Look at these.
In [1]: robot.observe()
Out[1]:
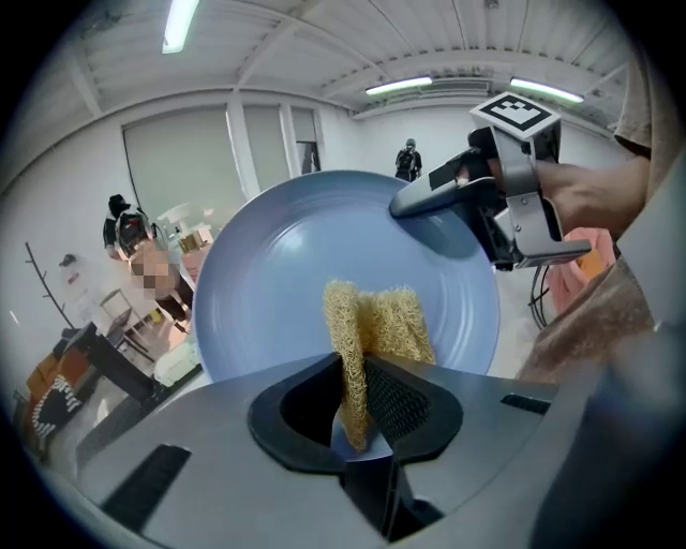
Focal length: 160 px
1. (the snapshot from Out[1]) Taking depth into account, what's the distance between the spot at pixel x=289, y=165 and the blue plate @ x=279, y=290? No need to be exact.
3500 millimeters
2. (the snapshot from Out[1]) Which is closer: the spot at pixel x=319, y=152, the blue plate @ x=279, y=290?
The blue plate @ x=279, y=290 is closer.
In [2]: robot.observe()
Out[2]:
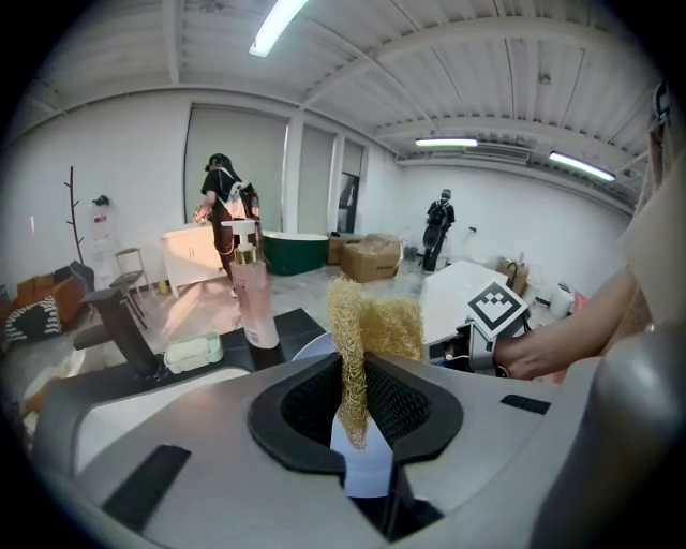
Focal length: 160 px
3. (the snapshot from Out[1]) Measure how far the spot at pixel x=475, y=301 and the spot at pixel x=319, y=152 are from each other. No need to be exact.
Estimated: 4159 millimeters.
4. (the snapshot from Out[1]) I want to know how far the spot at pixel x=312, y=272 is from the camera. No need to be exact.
The depth is 124 millimeters.
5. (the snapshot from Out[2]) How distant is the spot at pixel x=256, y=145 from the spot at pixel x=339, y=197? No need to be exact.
Roughly 1850 millimeters in a straight line.
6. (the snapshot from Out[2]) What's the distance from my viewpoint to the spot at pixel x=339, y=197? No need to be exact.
It's about 3261 millimeters away.
